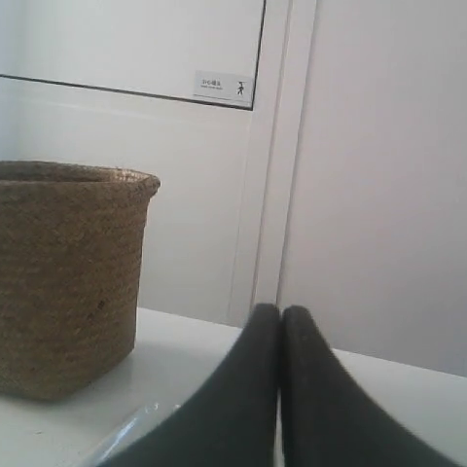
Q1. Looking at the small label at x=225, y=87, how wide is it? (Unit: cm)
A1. About 6.7 cm across.

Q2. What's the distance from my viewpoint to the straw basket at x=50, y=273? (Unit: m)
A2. 0.484 m or so.

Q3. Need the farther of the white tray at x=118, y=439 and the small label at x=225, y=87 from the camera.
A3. The small label, by depth.

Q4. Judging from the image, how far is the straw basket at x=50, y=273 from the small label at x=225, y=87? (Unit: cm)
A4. Looks like 73.8 cm.

